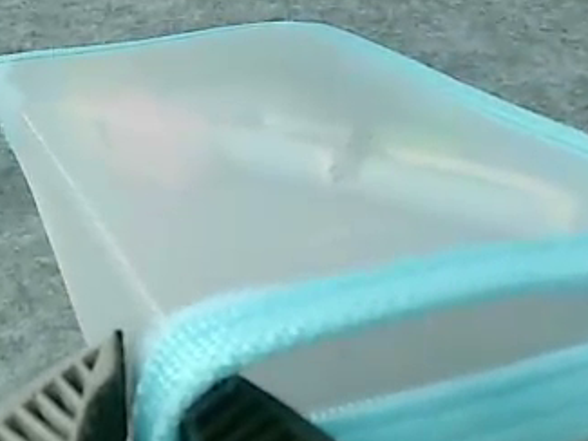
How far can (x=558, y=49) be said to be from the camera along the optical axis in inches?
12.03

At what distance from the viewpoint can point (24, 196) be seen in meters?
0.256

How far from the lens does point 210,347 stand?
0.368ft

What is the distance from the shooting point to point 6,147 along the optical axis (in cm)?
26.8

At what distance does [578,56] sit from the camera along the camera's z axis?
304 millimetres

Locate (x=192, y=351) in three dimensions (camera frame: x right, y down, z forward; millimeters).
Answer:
(-14, 18, 112)

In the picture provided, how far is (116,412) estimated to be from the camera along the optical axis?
0.117 meters

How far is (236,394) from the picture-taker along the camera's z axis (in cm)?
11.6

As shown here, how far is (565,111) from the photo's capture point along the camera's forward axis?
0.286m

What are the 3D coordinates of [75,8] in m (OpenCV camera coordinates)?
(-0.086, -0.084, 0.316)

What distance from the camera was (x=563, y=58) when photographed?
0.993 ft
